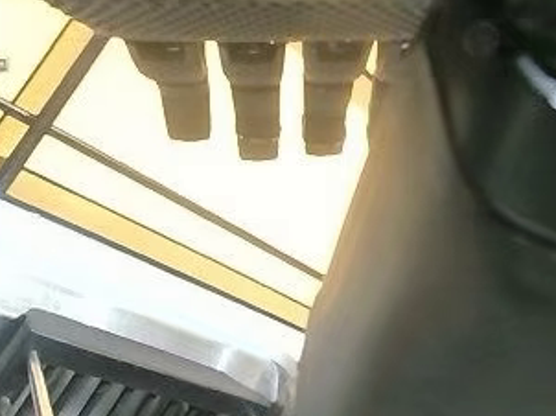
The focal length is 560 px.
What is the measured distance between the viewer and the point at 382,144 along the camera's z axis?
2.43 inches

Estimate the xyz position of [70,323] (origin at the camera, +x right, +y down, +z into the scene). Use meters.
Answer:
(-0.144, 0.081, 0.408)

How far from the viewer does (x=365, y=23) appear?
6.6 cm

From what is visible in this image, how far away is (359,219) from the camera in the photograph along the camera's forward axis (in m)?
0.066

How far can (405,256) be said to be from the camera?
0.059 m

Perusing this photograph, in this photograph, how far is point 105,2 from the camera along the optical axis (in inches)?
2.65

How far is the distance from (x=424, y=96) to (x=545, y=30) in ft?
0.041

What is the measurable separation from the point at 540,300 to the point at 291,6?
0.137 ft

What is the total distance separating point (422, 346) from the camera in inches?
2.37

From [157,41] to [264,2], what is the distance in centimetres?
2.9

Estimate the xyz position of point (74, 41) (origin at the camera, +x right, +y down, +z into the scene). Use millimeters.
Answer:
(-198, -163, 561)

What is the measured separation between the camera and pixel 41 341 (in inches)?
15.03

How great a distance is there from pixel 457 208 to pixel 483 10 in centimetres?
1.9

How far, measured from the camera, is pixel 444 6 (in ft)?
0.178

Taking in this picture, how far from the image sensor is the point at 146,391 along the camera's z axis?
0.435 meters

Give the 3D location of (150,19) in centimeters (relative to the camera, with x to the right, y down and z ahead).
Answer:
(-1.6, -2.4, 7.1)
